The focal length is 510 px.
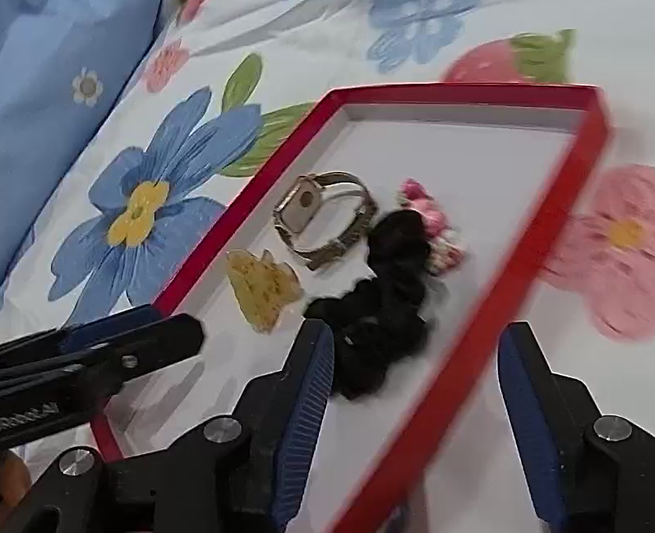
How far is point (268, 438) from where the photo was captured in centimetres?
8.5

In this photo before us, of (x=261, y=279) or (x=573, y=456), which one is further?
(x=261, y=279)

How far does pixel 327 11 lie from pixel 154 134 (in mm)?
232

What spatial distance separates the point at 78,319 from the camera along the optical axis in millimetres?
412

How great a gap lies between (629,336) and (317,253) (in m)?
0.169

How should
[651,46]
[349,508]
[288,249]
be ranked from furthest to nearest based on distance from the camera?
1. [288,249]
2. [651,46]
3. [349,508]

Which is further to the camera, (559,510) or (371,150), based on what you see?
(371,150)

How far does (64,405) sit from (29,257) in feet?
1.585

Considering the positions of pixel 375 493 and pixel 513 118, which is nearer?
pixel 375 493

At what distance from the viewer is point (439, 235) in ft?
0.769

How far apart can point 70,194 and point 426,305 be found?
1.690 ft

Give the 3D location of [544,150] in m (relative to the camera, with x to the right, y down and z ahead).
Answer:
(0.106, -0.056, 0.227)

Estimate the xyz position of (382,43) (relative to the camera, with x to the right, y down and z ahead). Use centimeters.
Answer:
(4.1, -17.7, 37.5)

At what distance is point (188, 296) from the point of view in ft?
1.081

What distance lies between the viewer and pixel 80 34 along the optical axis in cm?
58.4

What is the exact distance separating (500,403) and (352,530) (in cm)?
7.1

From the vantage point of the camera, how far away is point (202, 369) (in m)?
0.292

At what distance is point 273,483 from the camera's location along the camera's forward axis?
7.7cm

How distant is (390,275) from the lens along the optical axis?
0.722 feet

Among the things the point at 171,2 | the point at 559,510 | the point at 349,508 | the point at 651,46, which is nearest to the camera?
the point at 559,510

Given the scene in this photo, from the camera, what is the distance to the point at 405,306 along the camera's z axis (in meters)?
0.202

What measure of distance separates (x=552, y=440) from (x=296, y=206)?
9.69 inches

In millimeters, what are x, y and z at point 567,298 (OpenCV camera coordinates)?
(92, 14, 182)
